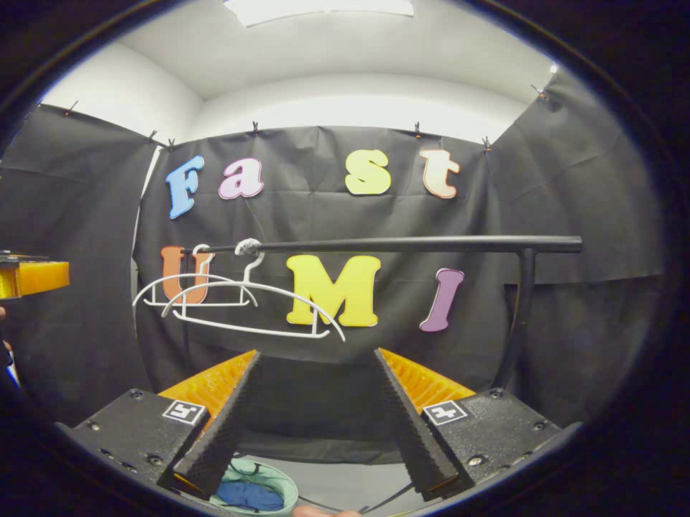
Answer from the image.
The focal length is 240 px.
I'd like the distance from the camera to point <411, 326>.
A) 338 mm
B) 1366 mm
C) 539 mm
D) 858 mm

D) 858 mm

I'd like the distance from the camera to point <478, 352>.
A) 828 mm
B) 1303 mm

A) 828 mm

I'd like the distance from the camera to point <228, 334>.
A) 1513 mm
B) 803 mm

B) 803 mm

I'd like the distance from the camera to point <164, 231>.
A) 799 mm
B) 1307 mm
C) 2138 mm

A) 799 mm

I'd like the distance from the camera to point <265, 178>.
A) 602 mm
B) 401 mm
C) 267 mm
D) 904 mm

D) 904 mm

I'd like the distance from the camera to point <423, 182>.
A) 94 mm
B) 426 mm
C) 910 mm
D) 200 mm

C) 910 mm

